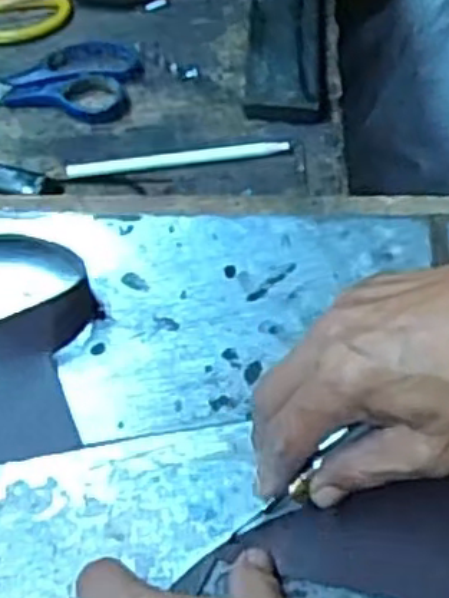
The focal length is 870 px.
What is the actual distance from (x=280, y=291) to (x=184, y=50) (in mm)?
236

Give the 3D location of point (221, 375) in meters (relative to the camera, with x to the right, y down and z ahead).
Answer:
(-0.001, 0.039, 0.452)

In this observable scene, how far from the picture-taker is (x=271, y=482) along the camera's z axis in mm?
384

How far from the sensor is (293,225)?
1.615 feet

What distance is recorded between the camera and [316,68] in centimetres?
61.1

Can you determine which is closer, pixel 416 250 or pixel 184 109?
pixel 416 250

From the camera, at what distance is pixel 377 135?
3.845 feet

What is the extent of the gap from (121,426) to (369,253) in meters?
0.163

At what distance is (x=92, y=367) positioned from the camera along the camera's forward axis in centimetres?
45.7

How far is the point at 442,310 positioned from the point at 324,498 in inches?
3.96

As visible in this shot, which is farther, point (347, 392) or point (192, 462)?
point (192, 462)

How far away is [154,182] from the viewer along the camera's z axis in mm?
554

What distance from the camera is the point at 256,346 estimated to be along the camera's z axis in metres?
0.458

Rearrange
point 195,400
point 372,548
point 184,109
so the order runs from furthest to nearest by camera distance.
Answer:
point 184,109
point 195,400
point 372,548

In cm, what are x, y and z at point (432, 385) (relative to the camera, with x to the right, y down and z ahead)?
(7.8, 3.2, 33.1)

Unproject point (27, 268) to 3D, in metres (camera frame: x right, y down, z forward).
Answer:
(-0.109, -0.017, 0.487)

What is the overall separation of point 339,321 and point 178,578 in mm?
140

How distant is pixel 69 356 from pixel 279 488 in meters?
0.141

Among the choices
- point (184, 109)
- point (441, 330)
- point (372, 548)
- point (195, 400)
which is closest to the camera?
point (441, 330)

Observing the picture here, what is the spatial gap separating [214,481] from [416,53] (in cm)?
86.6

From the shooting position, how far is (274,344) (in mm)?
458

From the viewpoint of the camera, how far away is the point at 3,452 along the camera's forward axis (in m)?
0.433

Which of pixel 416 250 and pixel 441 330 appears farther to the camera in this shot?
pixel 416 250
